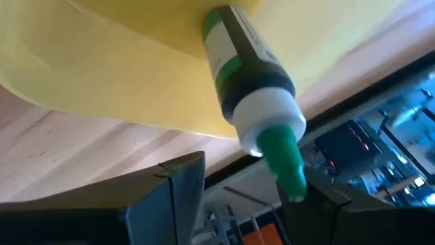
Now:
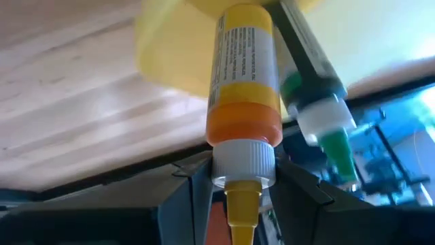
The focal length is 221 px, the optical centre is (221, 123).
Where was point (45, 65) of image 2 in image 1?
[27, 144]
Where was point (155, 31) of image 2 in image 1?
[108, 92]
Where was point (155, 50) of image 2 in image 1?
[117, 107]
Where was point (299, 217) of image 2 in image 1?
on the gripper
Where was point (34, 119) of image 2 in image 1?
[39, 188]
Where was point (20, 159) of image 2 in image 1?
hidden
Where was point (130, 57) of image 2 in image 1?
[97, 119]
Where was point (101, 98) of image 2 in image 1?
[89, 158]
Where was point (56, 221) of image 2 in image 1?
on the gripper
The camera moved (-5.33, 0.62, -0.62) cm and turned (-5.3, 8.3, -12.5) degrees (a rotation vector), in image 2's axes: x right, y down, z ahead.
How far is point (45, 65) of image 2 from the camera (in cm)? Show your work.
In image 1: (27, 144)
Lens distortion: small
With the camera's turn undone = (27, 144) rotated by (5.3, -8.3, 12.5) degrees = (-37, 72)
Parallax in x = -37 − 45 = -82 px
Pixels from centre = -37 − 221 = -258 px
Depth = (focal length × move right − pixels from centre × move ahead) / parallax = (221 × (-5.33) − (-258) × (-0.62)) / (-82) = (-1177.93 − 159.96) / (-82) = -1337.89 / (-82) = 16.3 cm
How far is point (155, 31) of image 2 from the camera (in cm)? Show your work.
In image 1: (108, 92)
Lens distortion: small
With the camera's turn undone = (108, 92) rotated by (5.3, -8.3, 12.5) degrees = (74, 37)
Parallax in x = 74 − 155 = -81 px
Pixels from centre = 74 − 221 = -147 px
Depth = (focal length × move right − pixels from centre × move ahead) / parallax = (221 × (-5.33) − (-147) × (-0.62)) / (-81) = (-1177.93 − 91.14) / (-81) = -1269.07 / (-81) = 15.7 cm
